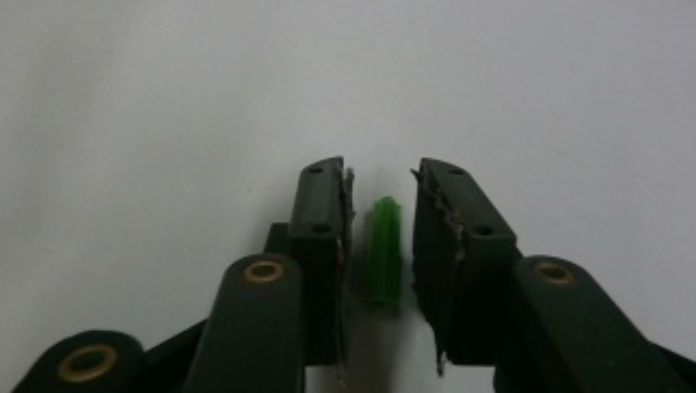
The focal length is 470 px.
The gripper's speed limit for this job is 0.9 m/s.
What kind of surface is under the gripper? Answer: It is a plain, pale white or grey surface.
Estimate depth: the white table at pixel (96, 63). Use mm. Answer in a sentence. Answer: In this image, the depth of the white table at pixel (96, 63) is roughly 121 millimetres.
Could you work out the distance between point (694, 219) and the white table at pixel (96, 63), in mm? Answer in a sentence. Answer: Taking depth into account, point (694, 219) and the white table at pixel (96, 63) are 170 millimetres apart.
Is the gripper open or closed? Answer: Partly open
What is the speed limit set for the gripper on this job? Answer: The speed limit is 0.9 m/s.
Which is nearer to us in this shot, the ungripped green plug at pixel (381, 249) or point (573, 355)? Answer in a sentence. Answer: In the depth comparison of the ungripped green plug at pixel (381, 249) and point (573, 355), the closer one is point (573, 355).
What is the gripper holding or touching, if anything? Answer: The gripper doesn't appear to be holding anything.
